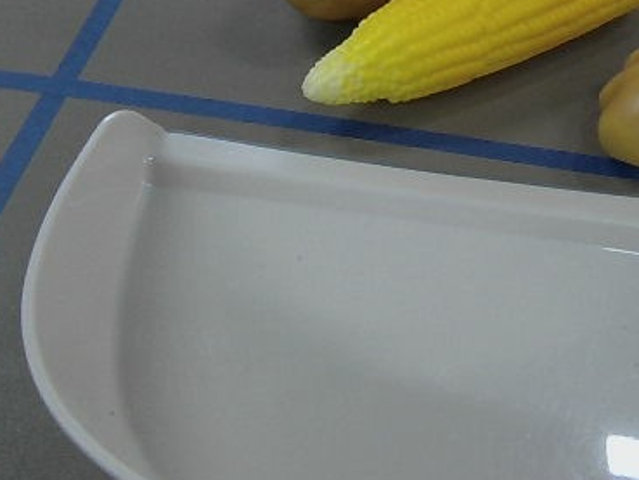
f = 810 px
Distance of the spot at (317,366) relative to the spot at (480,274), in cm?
approx. 6.5 centimeters
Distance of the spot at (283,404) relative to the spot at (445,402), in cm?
approx. 4.9 centimeters
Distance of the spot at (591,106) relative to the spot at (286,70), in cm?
approx. 12.8 centimeters
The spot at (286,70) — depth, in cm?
approx. 33.9 centimeters
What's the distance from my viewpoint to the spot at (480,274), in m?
approx. 0.273 meters
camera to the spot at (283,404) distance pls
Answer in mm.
approx. 246 millimeters
